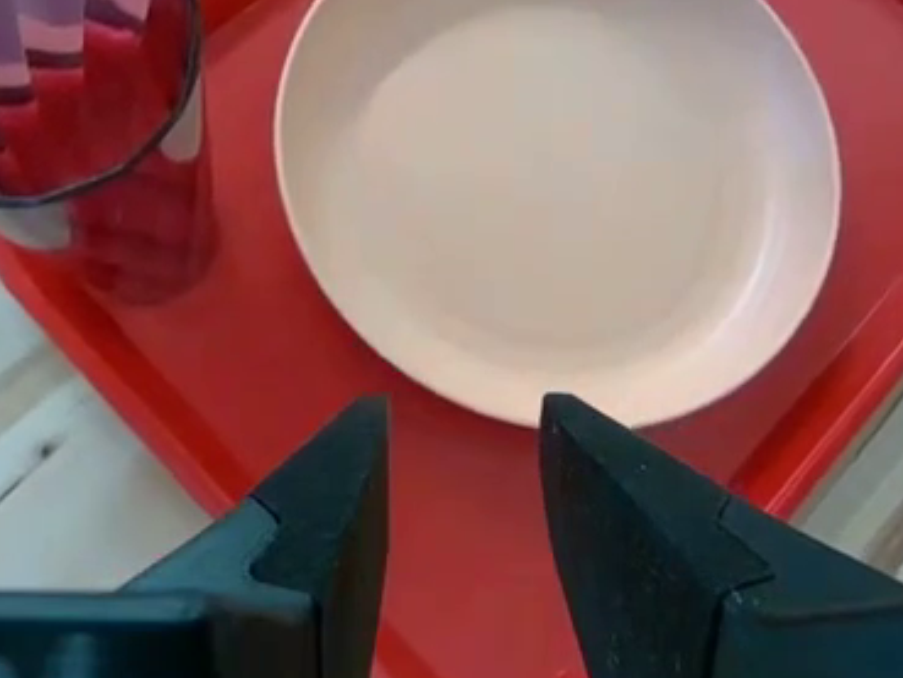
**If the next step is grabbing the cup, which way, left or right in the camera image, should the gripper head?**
left

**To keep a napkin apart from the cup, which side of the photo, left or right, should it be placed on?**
right

